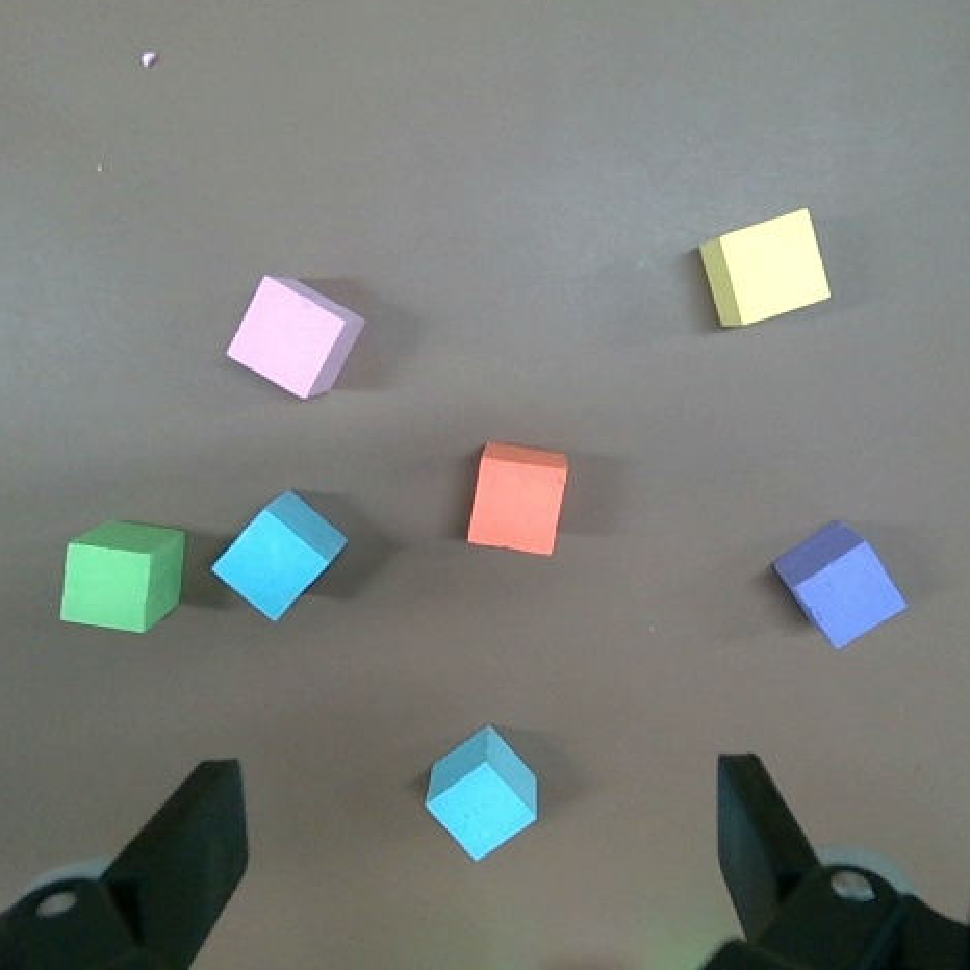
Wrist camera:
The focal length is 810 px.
If the pink block at (296, 336) were shoved sideways into the orange block at (519, 490), which side of the pink block at (296, 336) would take the hit, right or left, as the camera sees it?
right
Trimming the picture from its left side, which would disappear sooner: the pink block at (296, 336) or the orange block at (519, 490)?
the pink block
